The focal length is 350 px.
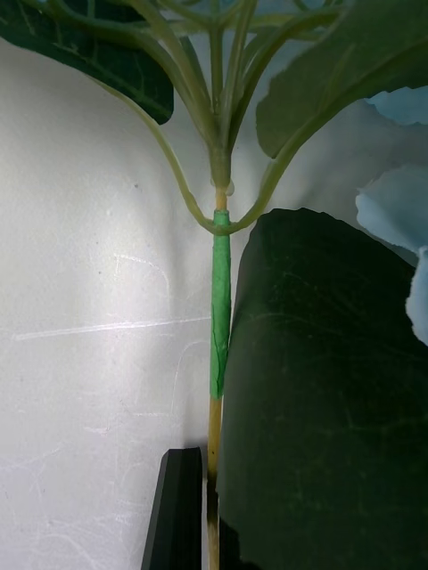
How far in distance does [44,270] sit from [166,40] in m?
0.071

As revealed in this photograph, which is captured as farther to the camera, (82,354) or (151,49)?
(82,354)

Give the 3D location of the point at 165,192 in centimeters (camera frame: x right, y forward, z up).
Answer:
(-1.3, 9.9, 2.6)

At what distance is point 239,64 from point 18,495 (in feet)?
0.480

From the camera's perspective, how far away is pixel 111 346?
105 millimetres

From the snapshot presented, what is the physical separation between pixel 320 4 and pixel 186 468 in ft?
0.404

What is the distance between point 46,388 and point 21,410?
0.46 inches

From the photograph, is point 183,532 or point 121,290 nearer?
point 183,532

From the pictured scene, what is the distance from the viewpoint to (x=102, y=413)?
4.26 inches

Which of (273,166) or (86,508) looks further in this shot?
(86,508)

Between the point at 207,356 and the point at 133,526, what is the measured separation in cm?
6.3

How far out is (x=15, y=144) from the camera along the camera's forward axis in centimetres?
10.1

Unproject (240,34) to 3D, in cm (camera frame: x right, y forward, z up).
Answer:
(0.7, 8.4, 6.1)

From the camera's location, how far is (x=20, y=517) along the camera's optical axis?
0.379ft

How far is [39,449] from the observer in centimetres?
11.2

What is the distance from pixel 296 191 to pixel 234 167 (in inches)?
0.71

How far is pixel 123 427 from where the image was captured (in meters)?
0.108

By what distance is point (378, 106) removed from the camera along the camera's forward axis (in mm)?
90

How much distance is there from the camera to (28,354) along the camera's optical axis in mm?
109

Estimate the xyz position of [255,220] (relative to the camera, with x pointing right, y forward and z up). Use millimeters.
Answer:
(12, 95, 18)

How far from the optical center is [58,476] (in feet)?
0.369
